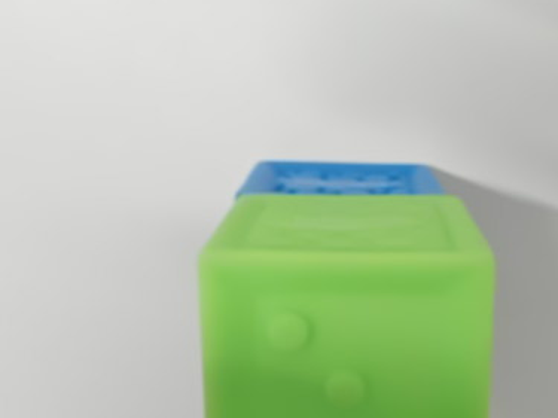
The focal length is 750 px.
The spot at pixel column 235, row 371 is 10.3 cm above the table.
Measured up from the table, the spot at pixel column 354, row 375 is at 10.3 cm.
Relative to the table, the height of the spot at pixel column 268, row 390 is 10.3 cm.
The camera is 22.9 cm above the table.
